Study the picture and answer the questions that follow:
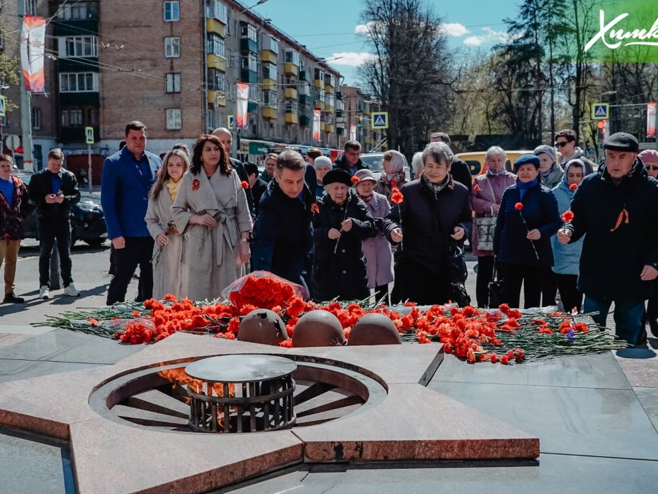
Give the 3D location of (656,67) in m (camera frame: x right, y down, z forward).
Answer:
(20.27, -11.13, 49.92)

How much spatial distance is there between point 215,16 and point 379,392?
5314 cm

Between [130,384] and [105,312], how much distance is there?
183 cm

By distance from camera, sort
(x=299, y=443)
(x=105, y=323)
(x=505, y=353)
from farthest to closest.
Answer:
(x=105, y=323)
(x=505, y=353)
(x=299, y=443)

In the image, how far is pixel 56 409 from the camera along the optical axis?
3.17 m

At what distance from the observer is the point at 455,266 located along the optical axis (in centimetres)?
615

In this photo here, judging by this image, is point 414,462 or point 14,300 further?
point 14,300

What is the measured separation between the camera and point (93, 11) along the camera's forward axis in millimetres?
52371

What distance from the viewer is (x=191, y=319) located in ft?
15.8

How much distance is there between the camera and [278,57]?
235ft

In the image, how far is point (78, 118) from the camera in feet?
174

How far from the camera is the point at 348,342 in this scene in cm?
426

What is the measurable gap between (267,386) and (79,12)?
2160 inches

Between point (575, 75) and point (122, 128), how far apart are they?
28.3 meters

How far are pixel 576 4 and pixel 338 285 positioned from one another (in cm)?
3770

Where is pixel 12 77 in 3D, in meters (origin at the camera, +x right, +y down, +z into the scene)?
(-15.43, -8.23, 38.34)

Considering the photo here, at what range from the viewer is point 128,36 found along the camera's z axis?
52.0 meters

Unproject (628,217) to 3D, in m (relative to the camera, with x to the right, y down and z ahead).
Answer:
(2.04, -0.20, 5.49)

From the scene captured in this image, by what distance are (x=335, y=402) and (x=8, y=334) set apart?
2.46m

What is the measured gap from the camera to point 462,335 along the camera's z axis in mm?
4440

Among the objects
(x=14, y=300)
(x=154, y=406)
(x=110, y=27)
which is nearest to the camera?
(x=154, y=406)

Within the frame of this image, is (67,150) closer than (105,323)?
No

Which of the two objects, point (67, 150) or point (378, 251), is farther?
point (67, 150)
